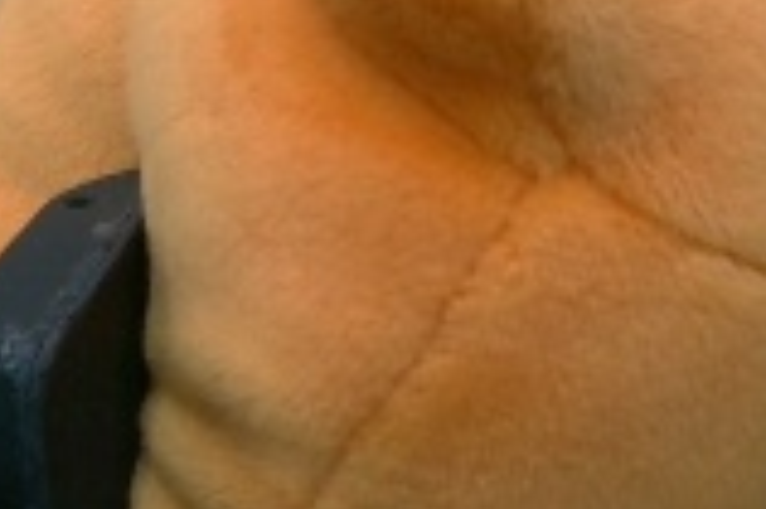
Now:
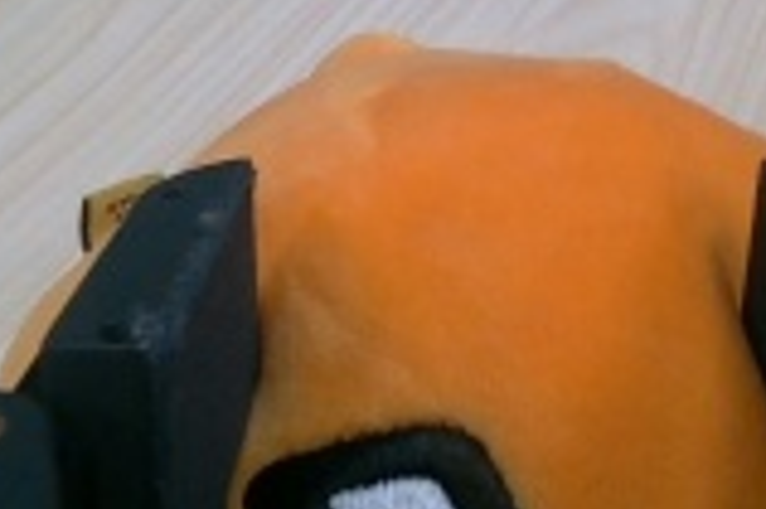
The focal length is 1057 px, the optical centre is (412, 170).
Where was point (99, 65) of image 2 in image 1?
out of view
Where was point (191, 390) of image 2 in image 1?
on the gripper
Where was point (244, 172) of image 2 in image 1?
on the gripper
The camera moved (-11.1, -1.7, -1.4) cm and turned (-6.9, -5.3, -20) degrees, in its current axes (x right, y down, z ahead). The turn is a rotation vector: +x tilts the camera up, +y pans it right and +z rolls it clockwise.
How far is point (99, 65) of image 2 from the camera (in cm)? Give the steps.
Match in image 1: out of view, so can't triangulate
Depth by eye ≈ 27.8 cm
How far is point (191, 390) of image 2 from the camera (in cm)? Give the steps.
Match in image 1: it moves with the camera, so can't triangulate
Depth by eye ≈ 7.6 cm
